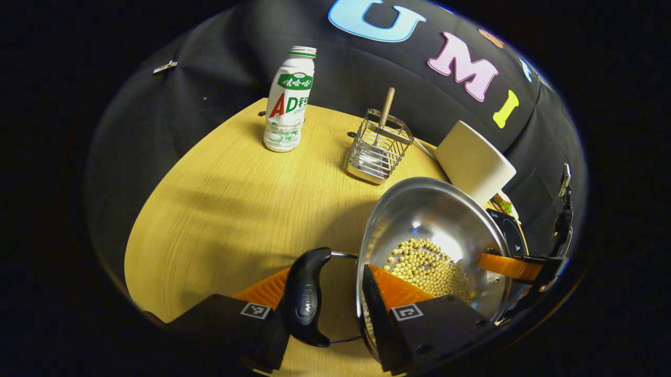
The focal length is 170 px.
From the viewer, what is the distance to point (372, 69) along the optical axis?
1.264 feet

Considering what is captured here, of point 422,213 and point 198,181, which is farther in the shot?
point 422,213

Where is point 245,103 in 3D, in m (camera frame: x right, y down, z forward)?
(-0.283, -0.315, 0.408)

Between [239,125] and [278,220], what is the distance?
25.0cm

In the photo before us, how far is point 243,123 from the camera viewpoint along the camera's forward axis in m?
0.288

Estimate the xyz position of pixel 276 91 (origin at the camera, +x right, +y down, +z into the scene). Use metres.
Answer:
(-0.080, -0.154, 0.179)

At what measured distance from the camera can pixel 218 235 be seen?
13.8 cm

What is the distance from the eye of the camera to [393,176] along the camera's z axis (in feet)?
1.026

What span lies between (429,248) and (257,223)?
9.09 inches

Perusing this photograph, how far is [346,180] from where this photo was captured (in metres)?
0.261

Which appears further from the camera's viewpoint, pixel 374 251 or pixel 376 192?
pixel 376 192

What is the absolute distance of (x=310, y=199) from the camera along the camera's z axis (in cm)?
21.2

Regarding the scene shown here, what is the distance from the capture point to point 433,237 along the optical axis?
0.215 metres

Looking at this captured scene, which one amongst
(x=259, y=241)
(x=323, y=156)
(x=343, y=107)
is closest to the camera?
(x=259, y=241)

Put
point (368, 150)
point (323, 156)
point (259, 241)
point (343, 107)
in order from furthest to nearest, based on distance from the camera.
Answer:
1. point (343, 107)
2. point (323, 156)
3. point (368, 150)
4. point (259, 241)

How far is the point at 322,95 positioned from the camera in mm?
447

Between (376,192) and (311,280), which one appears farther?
(376,192)

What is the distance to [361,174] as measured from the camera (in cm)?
26.3

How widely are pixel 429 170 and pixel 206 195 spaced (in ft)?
1.542

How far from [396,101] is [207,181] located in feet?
1.977

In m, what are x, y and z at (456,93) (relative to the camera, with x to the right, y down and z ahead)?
(0.490, -0.449, 0.426)

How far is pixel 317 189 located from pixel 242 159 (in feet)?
0.411

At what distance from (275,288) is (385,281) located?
76mm
